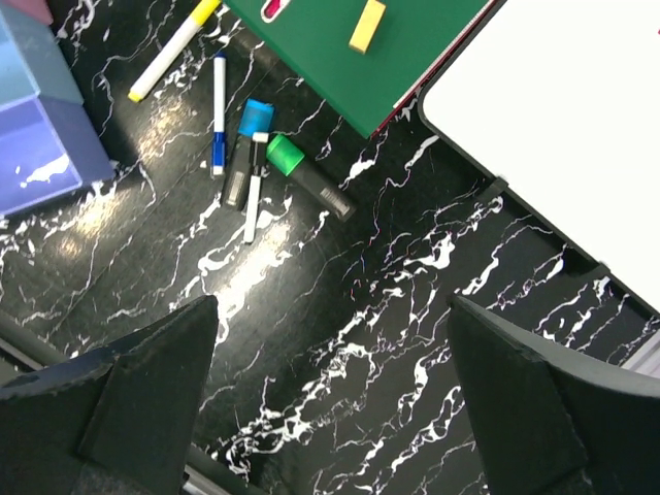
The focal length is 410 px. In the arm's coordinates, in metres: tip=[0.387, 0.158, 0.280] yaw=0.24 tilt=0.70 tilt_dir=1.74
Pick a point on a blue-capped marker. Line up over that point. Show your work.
Blue-capped marker: at (219, 152)
Going straight down, the gripper lands at: (316, 226)
Error right in the image ≈ -0.093 m
Error up in the image ≈ 0.074 m
Image right, in the arm's axes = (cos(yaw), sin(yaw)) = (cos(0.24), sin(0.24)) = (0.971, 0.238)
Image up, in the arm's axes = (-sin(yaw), cos(yaw)) = (-0.238, 0.971)
Move = error right × image right + error up × image up = -0.093 × (0.971, 0.238) + 0.074 × (-0.238, 0.971) = (-0.108, 0.050) m
New position = tip + move = (0.387, 0.158) + (-0.108, 0.050) = (0.279, 0.208) m
Length of the move = √((-0.108)² + 0.050²) = 0.119 m
Lined up before moving (within 0.02 m)? 0.119 ≥ 0.02, so no
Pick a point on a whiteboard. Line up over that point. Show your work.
Whiteboard: at (549, 98)
Going straight down, the gripper lands at: (316, 226)
Error right in the image ≈ 0.189 m
Error up in the image ≈ 0.112 m
Image right, in the arm's axes = (cos(yaw), sin(yaw)) = (cos(0.24), sin(0.24)) = (0.971, 0.238)
Image up, in the arm's axes = (-sin(yaw), cos(yaw)) = (-0.238, 0.971)
Move = error right × image right + error up × image up = 0.189 × (0.971, 0.238) + 0.112 × (-0.238, 0.971) = (0.157, 0.154) m
New position = tip + move = (0.387, 0.158) + (0.157, 0.154) = (0.544, 0.312) m
Length of the move = √(0.157² + 0.154²) = 0.220 m
Lined up before moving (within 0.02 m)? 0.220 ≥ 0.02, so no
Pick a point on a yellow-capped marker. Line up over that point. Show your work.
Yellow-capped marker: at (175, 40)
Going straight down, the gripper lands at: (316, 226)
Error right in the image ≈ -0.128 m
Error up in the image ≈ 0.174 m
Image right, in the arm's axes = (cos(yaw), sin(yaw)) = (cos(0.24), sin(0.24)) = (0.971, 0.238)
Image up, in the arm's axes = (-sin(yaw), cos(yaw)) = (-0.238, 0.971)
Move = error right × image right + error up × image up = -0.128 × (0.971, 0.238) + 0.174 × (-0.238, 0.971) = (-0.166, 0.138) m
New position = tip + move = (0.387, 0.158) + (-0.166, 0.138) = (0.221, 0.296) m
Length of the move = √((-0.166)² + 0.138²) = 0.216 m
Lined up before moving (within 0.02 m)? 0.216 ≥ 0.02, so no
